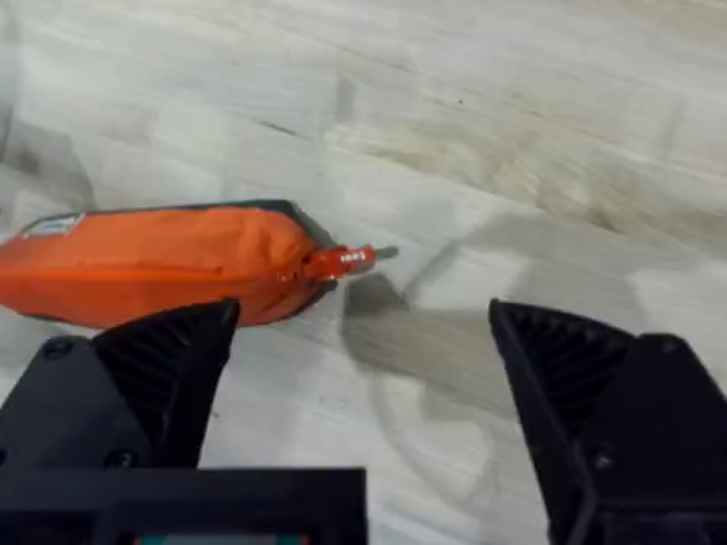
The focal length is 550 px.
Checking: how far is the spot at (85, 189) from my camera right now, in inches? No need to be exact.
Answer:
16
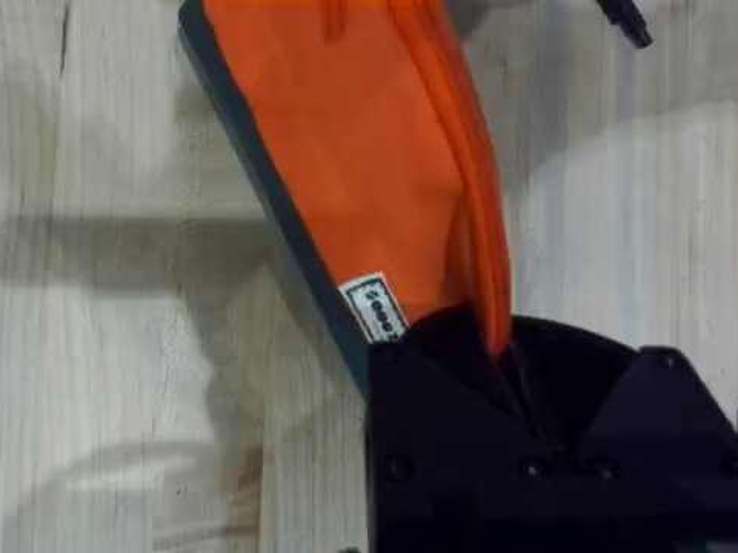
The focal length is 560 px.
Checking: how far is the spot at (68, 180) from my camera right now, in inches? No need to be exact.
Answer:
9
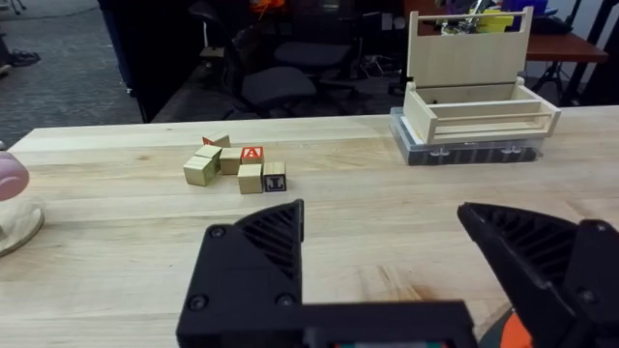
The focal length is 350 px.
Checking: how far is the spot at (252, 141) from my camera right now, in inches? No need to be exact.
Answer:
24
